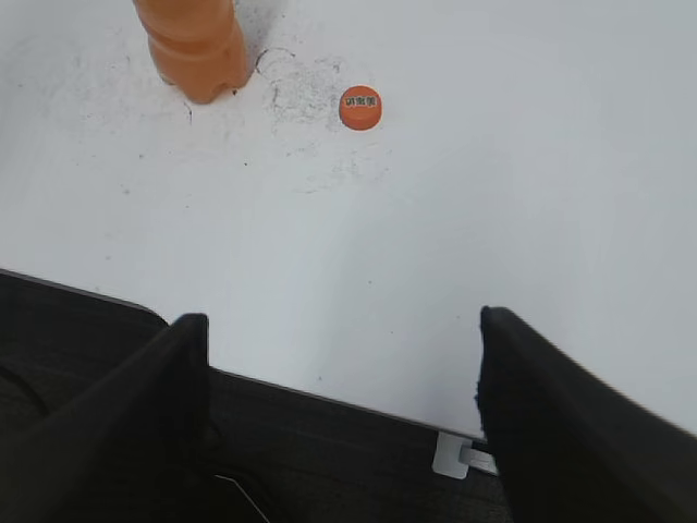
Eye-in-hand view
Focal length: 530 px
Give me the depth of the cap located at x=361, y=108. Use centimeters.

Around 34.9 cm.

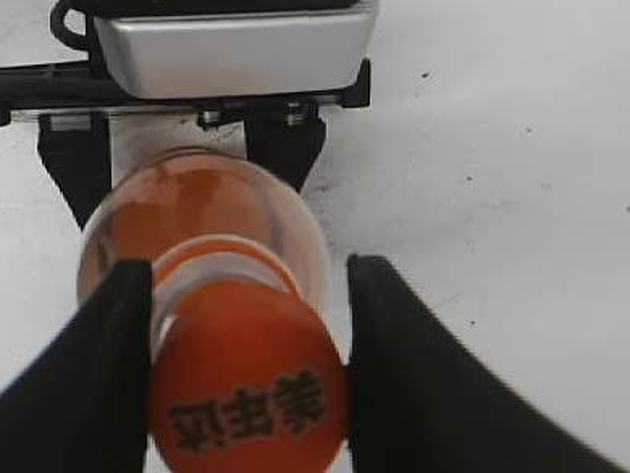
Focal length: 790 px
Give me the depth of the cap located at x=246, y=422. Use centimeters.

Around 10.3 cm.

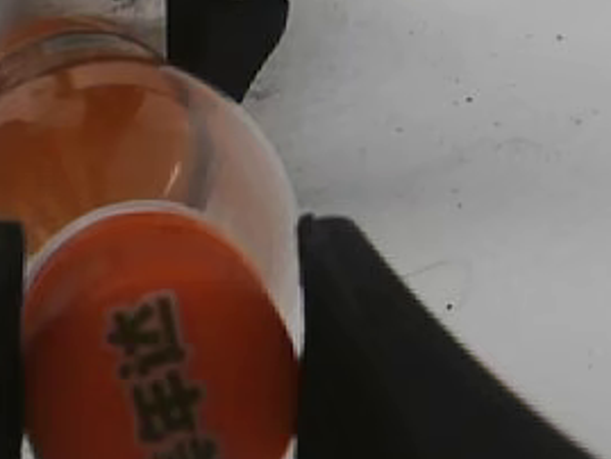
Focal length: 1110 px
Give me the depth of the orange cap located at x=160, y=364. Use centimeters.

Around 10.3 cm.

